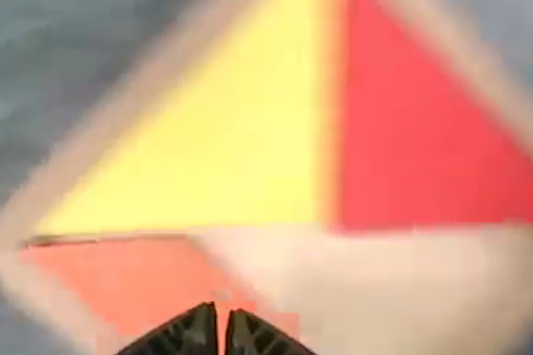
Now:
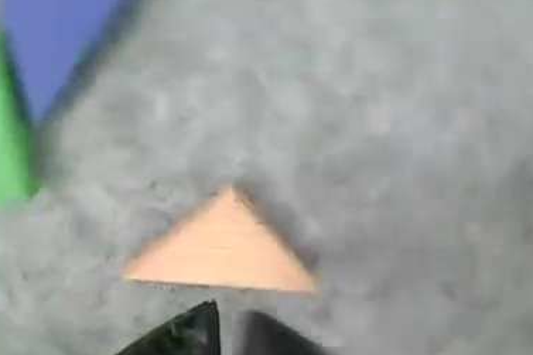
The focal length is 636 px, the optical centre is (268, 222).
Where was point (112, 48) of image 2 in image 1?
out of view
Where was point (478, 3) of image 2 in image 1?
out of view
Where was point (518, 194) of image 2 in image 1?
out of view
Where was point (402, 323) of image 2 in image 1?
out of view
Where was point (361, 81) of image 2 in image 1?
out of view
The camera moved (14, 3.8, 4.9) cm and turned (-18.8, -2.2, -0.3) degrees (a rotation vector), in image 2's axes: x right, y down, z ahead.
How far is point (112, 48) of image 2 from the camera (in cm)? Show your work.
Same point in image 1: out of view, so can't triangulate
Depth by eye ≈ 14.0 cm
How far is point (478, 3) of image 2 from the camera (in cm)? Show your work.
Same point in image 1: out of view, so can't triangulate
Depth by eye ≈ 14.3 cm
